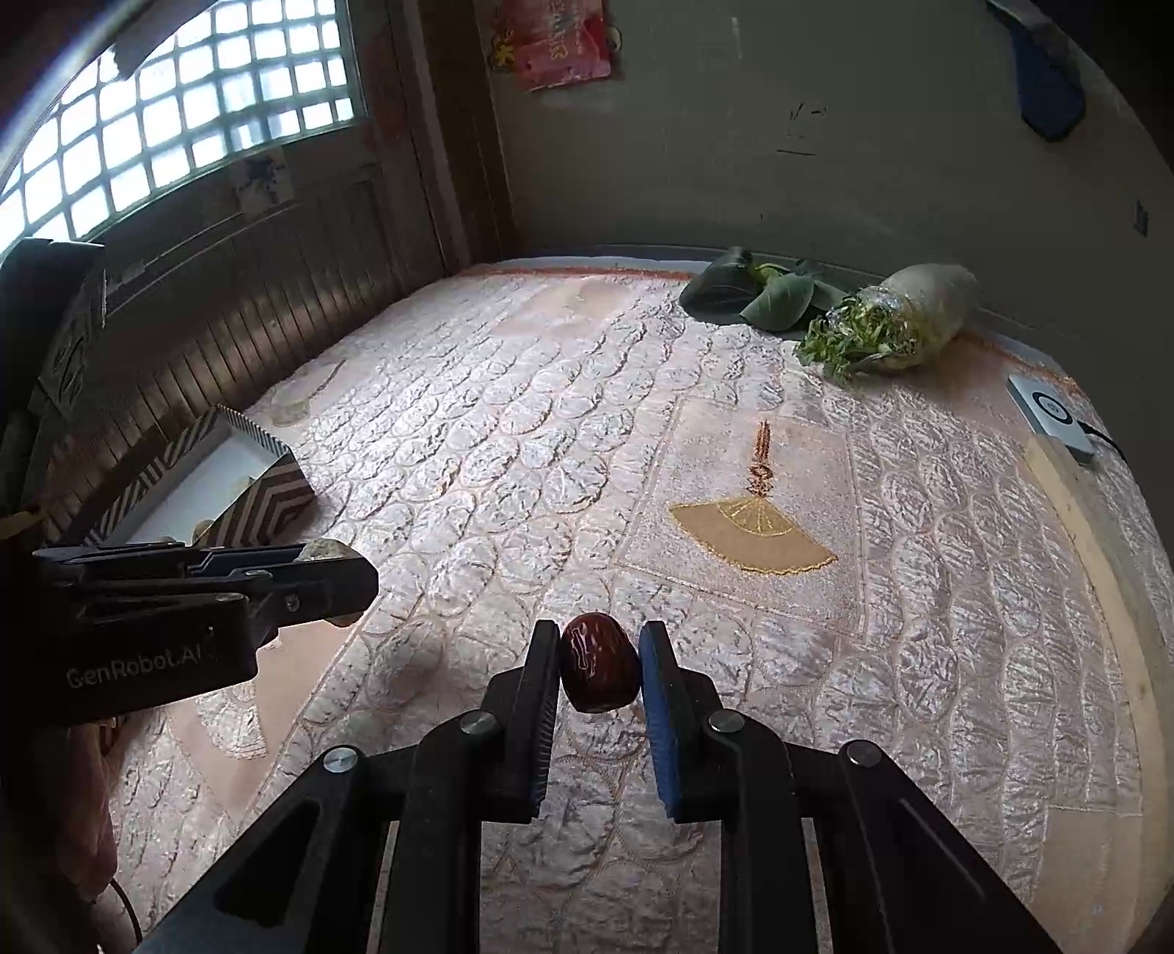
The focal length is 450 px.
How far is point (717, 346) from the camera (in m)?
0.309
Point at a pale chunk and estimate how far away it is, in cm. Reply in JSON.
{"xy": [326, 549], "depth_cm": 14.5}
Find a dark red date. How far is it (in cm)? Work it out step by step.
Pixel: (597, 662)
Opposite edges: (586, 613), (610, 710)
Apparent span = sqrt((610 - 586)^2 + (710 - 613)^2) = 100 px
True span: about 2.6 cm
Depth = focal length * true span / apparent span = 450 * 2.6 / 100 = 11.7 cm
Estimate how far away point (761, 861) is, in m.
0.044
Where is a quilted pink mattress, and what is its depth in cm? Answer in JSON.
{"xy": [513, 455], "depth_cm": 24.5}
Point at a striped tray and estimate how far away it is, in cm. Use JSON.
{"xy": [271, 491], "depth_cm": 21.4}
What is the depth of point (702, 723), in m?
0.076
